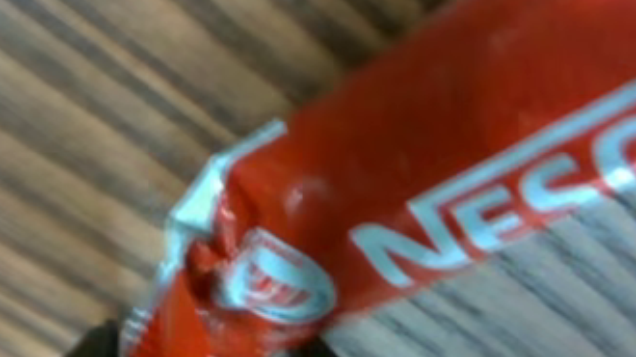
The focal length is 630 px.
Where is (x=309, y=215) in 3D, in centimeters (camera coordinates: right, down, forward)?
(-0.1, 0.4, 6.9)

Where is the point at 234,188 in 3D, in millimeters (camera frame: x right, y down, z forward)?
(-10, 1, 70)

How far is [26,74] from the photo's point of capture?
0.220 ft

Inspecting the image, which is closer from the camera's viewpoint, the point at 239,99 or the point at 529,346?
the point at 239,99

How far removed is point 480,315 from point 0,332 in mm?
71

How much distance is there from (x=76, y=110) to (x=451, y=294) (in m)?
0.056

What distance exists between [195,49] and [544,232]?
0.051m

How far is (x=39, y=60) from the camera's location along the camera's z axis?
66mm

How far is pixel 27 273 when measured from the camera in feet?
0.279

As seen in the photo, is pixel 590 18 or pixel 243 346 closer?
pixel 590 18

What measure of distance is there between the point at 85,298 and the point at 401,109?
5.4 cm

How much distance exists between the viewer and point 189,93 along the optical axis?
7.1cm

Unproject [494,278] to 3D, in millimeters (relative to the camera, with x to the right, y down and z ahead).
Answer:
(23, 13, 91)

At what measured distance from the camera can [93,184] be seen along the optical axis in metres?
0.077

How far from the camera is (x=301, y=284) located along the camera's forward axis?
7.3 cm

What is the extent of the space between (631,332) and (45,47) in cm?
8.8

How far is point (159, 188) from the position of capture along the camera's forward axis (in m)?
0.078

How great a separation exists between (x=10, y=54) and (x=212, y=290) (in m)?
0.036

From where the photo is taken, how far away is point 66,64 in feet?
0.220

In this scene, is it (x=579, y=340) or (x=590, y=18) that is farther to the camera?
(x=579, y=340)

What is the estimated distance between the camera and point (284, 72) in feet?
0.230
